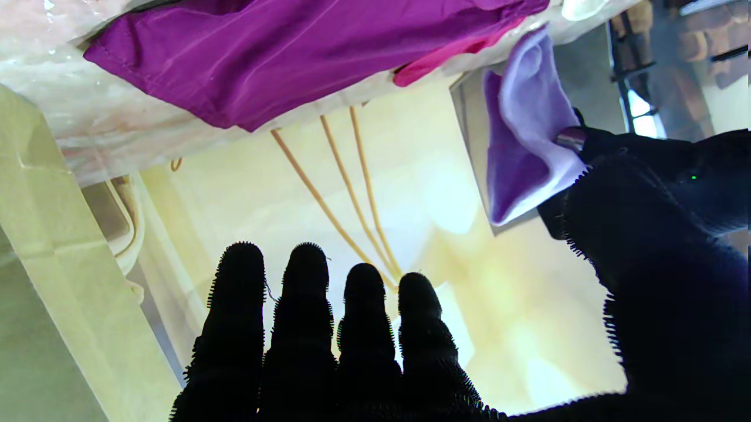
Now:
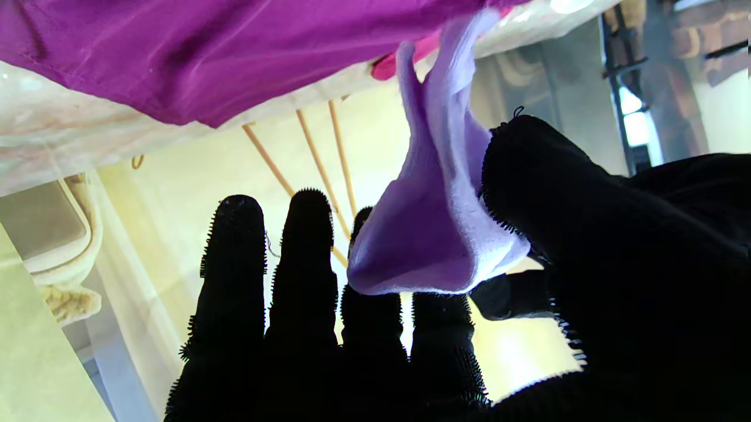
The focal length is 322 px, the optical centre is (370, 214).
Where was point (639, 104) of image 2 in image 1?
[648, 107]
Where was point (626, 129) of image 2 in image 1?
[636, 131]
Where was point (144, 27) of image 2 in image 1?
[218, 41]
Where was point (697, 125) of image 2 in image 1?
[707, 127]
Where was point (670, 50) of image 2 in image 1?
[678, 53]
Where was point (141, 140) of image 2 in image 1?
[186, 143]
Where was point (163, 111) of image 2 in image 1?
[215, 114]
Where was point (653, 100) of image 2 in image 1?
[661, 103]
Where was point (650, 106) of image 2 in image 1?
[659, 109]
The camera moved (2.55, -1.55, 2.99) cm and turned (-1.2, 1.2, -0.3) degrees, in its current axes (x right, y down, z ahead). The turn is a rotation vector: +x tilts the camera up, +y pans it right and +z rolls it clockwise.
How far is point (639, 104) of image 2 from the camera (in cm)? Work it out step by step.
In image 1: (648, 107)
Lens distortion: small
Corrected for the turn = (648, 107) rotated by (1.2, -1.2, 0.3) degrees = (639, 103)
Parallax in y = 103 - 104 = -1 px, too small to triangulate
Estimated depth ≈ 119.1 cm
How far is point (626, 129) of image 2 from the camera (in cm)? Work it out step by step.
In image 1: (636, 131)
Lens distortion: small
Corrected for the turn = (636, 131) rotated by (1.2, -1.2, 0.3) degrees = (627, 127)
Parallax in y = 127 - 129 = -2 px, too small to triangulate
Estimated depth ≈ 90.6 cm
